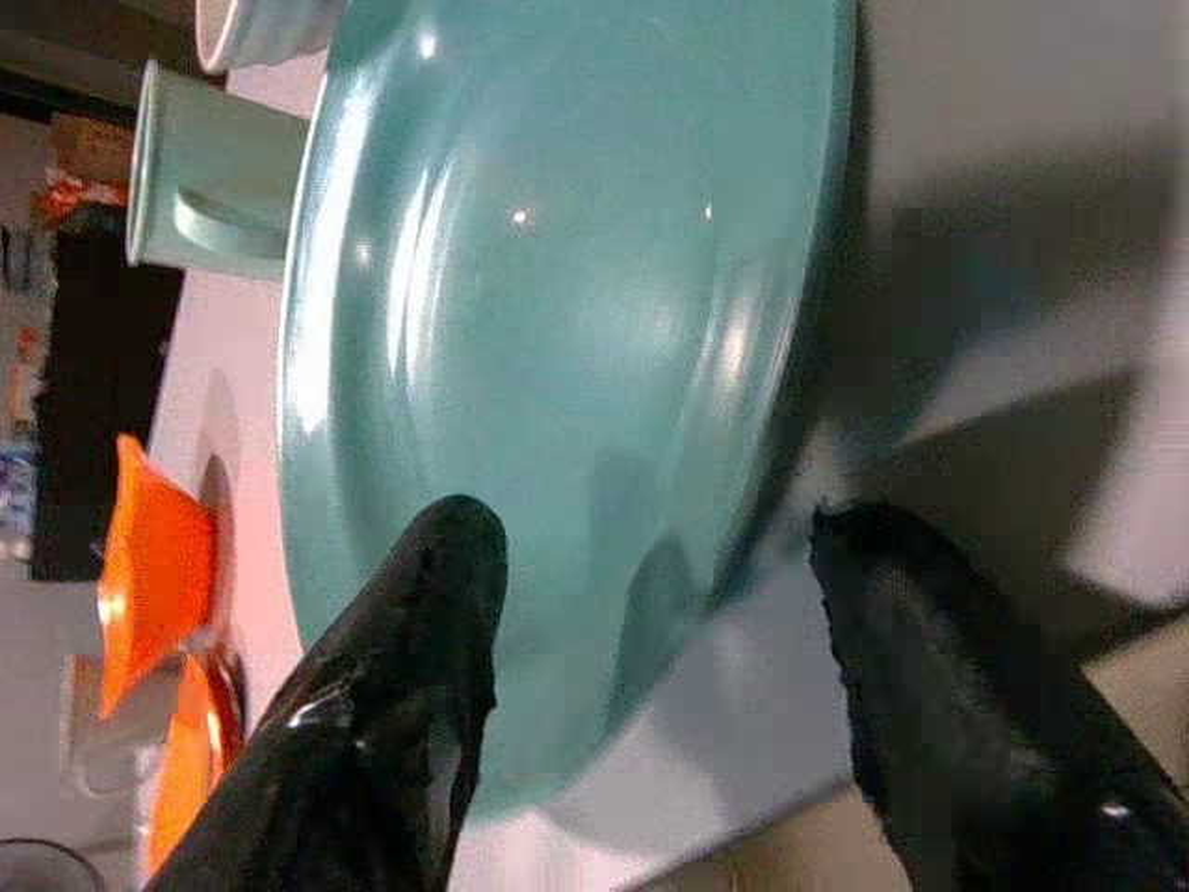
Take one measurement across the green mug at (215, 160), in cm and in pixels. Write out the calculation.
Real size: about 7.0 cm
Opposite edges: (198, 266), (226, 95)
Size in pixels = sqrt((226 - 198)^2 + (266 - 95)^2) = 173 px
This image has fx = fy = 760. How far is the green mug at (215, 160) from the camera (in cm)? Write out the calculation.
Depth = focal length * real size / size in pixels = 760 * 7.0 / 173 = 30.8 cm
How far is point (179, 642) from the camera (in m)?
0.470
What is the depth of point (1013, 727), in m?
0.062
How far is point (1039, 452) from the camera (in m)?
0.083
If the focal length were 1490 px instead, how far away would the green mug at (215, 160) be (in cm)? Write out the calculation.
Depth = focal length * real size / size in pixels = 1490 * 7.0 / 173 = 60.3 cm
